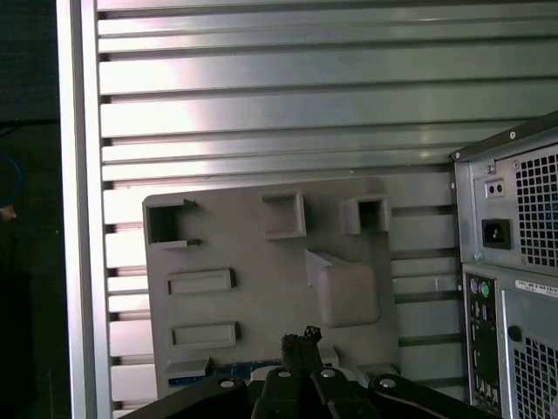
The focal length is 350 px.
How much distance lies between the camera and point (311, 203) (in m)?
0.310

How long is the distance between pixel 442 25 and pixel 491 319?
267 mm

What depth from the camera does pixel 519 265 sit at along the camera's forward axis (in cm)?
25.5

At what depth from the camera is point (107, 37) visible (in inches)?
12.56

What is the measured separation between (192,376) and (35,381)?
3.753ft

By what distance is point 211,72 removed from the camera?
0.318 m

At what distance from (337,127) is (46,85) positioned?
1.212m

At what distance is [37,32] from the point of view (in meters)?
1.146

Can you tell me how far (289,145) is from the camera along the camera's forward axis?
0.317 meters

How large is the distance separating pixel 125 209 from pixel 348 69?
24.3 cm

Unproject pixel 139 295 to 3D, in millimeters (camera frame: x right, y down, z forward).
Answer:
(-125, 73, 310)

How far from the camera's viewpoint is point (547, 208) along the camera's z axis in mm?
228

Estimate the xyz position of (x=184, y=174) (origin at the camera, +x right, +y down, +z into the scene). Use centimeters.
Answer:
(-8.5, -3.6, 31.5)

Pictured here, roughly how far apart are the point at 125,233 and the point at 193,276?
7.6cm

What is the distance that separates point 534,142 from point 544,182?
2.7cm

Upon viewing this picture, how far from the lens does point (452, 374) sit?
12.33 inches

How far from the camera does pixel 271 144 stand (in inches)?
12.46

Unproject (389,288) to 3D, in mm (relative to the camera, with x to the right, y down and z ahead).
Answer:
(100, 67, 310)

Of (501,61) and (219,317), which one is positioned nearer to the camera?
(219,317)
